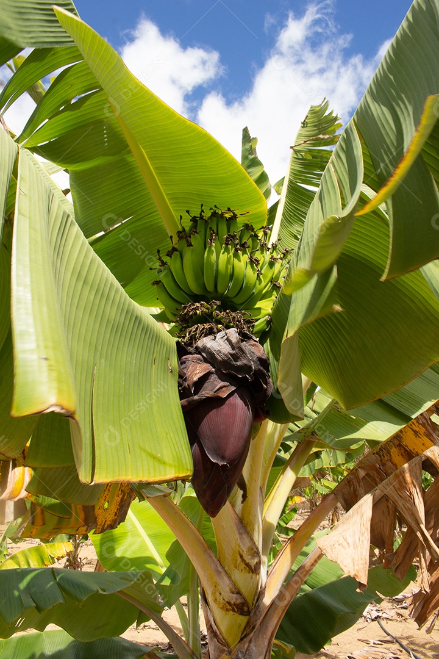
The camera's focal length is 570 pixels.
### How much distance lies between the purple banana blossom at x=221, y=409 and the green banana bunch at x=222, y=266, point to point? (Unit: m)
0.44 metres.

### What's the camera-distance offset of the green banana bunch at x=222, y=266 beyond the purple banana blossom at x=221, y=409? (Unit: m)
0.26 metres.

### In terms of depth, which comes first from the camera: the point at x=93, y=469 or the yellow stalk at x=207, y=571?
The point at x=93, y=469.

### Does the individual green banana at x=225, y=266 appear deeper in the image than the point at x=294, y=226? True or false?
False.

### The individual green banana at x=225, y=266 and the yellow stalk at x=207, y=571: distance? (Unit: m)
0.94 metres.

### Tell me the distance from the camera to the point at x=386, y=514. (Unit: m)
1.79 metres.

